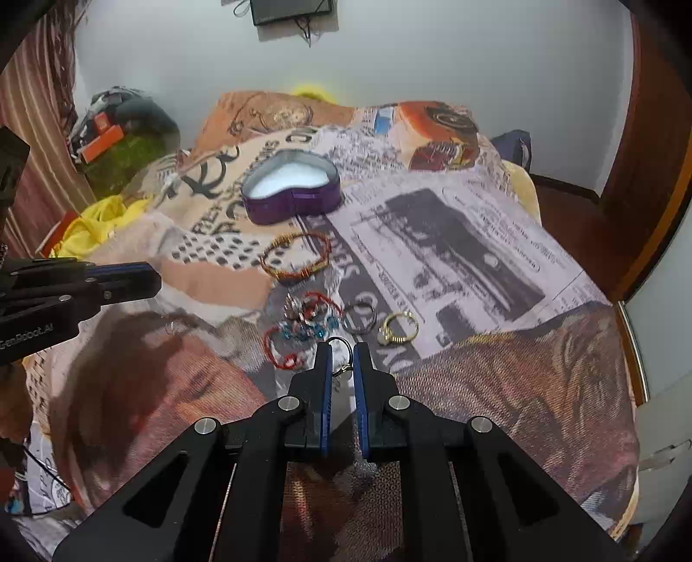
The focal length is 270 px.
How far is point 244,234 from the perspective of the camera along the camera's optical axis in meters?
0.247

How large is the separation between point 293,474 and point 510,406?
11.3 cm

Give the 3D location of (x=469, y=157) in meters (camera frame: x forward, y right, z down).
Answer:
(0.375, 0.226, -0.219)

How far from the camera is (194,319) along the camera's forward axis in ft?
0.576

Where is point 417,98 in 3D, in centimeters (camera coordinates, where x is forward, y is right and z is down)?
(111.0, 42.3, -99.1)

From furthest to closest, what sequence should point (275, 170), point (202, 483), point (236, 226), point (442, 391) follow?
point (275, 170), point (236, 226), point (442, 391), point (202, 483)

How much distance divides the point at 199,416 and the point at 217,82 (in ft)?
5.510

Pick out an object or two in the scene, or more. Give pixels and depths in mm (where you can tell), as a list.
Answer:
- dark ring (359, 317)
- thin gold ring (341, 350)
- gold stone ring (397, 328)
- purple heart-shaped tin (290, 193): 243 mm
- red-and-gold bangle (295, 256)

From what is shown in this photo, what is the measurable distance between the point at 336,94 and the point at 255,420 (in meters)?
1.514

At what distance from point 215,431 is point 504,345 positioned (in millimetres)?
149

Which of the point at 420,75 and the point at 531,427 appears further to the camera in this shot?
the point at 420,75

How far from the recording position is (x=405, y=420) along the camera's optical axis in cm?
7.1

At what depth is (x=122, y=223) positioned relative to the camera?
0.453 metres

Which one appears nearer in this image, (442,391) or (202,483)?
(202,483)

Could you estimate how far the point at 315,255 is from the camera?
0.679ft

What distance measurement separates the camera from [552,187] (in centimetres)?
132.1

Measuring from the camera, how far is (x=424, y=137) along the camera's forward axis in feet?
1.656

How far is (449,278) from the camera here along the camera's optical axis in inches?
6.79
